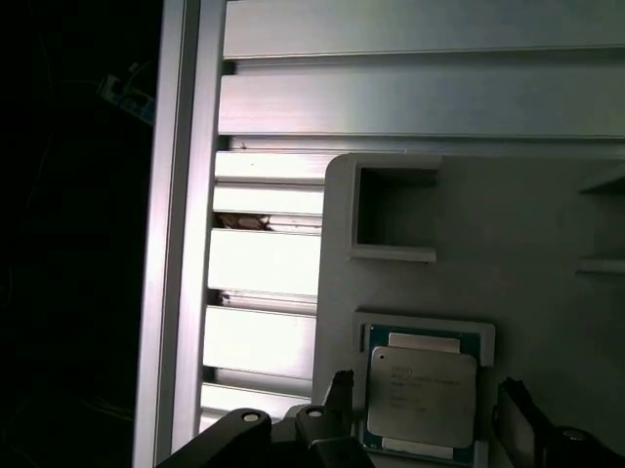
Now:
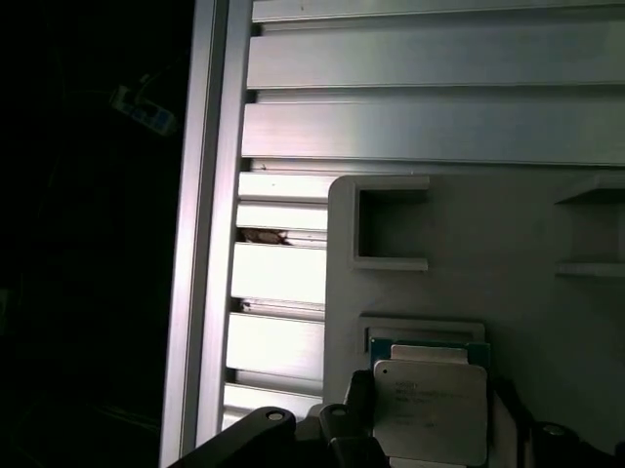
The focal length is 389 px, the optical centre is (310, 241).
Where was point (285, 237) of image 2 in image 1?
[267, 222]
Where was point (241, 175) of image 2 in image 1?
[218, 154]
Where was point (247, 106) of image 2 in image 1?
[224, 78]
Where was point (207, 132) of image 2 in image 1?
[181, 106]
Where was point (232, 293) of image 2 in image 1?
[210, 285]
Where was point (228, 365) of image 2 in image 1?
[205, 363]
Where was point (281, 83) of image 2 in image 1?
[263, 51]
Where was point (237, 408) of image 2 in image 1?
[215, 409]
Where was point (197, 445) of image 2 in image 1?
[173, 449]
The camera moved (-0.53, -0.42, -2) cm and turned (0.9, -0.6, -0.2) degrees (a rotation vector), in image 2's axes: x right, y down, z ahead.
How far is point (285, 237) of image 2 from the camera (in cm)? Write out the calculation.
Match in image 1: (267, 222)
Lens distortion: small
Without the rotation = (267, 222) rotated by (-0.9, 0.6, 0.2) degrees = (271, 228)
Shift in x = 271 - 285 = -14 px
Pixels from centre = 271 - 310 = -39 px
Depth = (focal length × move right - pixels from centre × move ahead) / shift = (389 × (-0.53) - (-39) × (-2)) / (-14) = (-206.17 - 78) / (-14) = -284.17 / (-14) = 20.3 cm
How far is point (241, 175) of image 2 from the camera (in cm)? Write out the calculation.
Match in image 1: (218, 154)
Lens distortion: small
Without the rotation = (218, 154) rotated by (-0.9, 0.6, 0.2) degrees = (223, 160)
Shift in x = 223 - 241 = -18 px
Pixels from centre = 223 - 310 = -87 px
Depth = (focal length × move right - pixels from centre × move ahead) / shift = (389 × (-0.53) - (-87) × (-2)) / (-18) = (-206.17 - 174) / (-18) = -380.17 / (-18) = 21.1 cm
